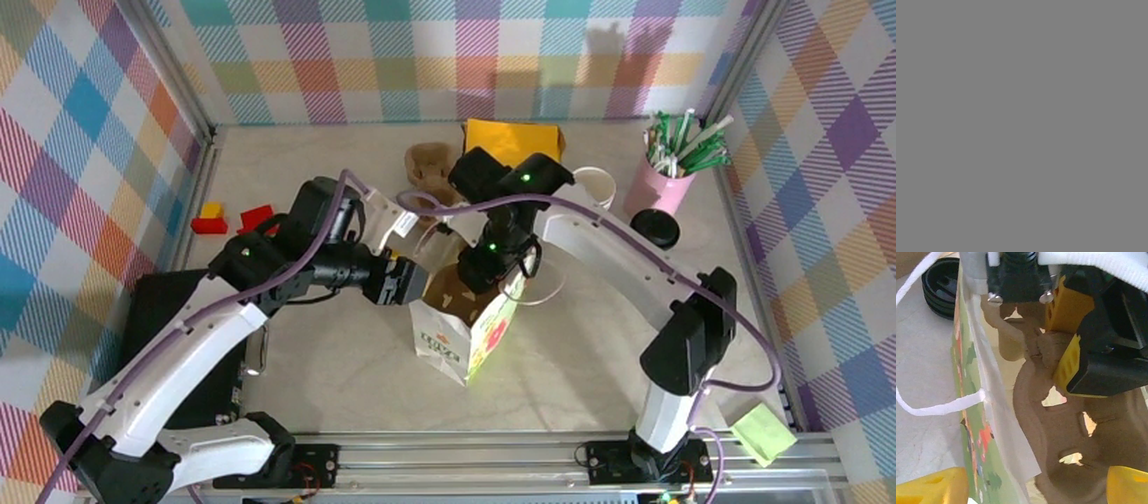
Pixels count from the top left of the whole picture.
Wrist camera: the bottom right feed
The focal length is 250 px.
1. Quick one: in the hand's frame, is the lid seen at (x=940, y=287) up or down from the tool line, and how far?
45 millimeters up.
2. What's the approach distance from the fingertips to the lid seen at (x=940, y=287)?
314 millimeters.
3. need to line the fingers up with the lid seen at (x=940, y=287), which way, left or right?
Left.
